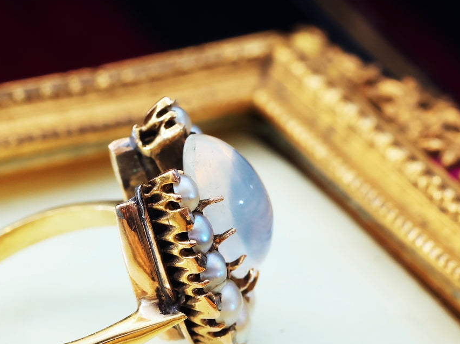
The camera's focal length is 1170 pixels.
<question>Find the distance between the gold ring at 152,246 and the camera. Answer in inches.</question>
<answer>About 3.4in from the camera.</answer>
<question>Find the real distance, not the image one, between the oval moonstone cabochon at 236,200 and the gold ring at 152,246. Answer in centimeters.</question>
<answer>About 0.9cm, straight-line.</answer>
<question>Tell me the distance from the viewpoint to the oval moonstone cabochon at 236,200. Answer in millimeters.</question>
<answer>It's 90mm away.</answer>
